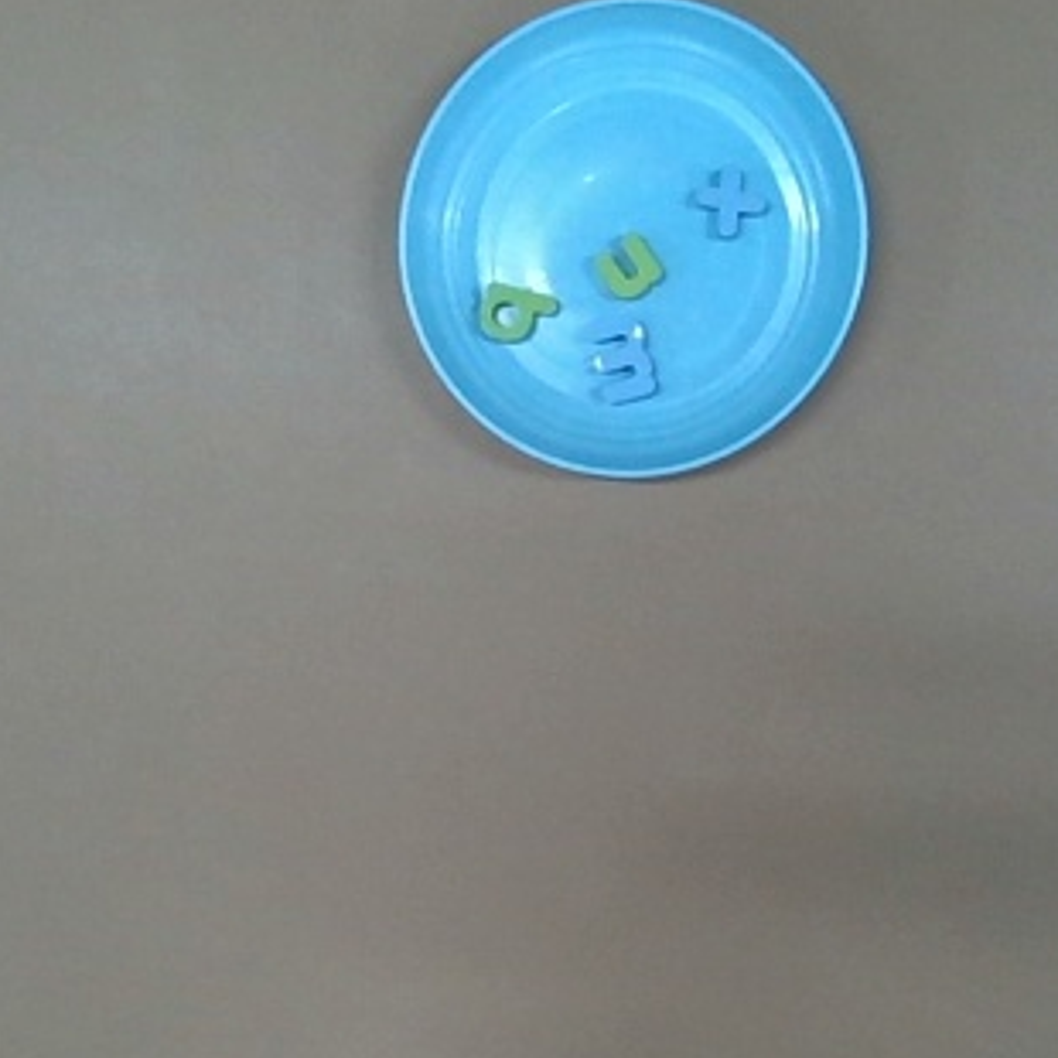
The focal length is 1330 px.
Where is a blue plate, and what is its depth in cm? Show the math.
Location: (537, 155)
Edge pixels: (401, 237), (868, 237)
Size in the image = 868 - 401 = 467 px
Physical size ≈ 20.1 cm
Depth = focal length · physical size / size in the image = 1330 · 20.1 / 467 = 57.2 cm
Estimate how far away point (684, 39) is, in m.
0.558
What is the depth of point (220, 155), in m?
0.594
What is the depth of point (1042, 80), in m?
0.567
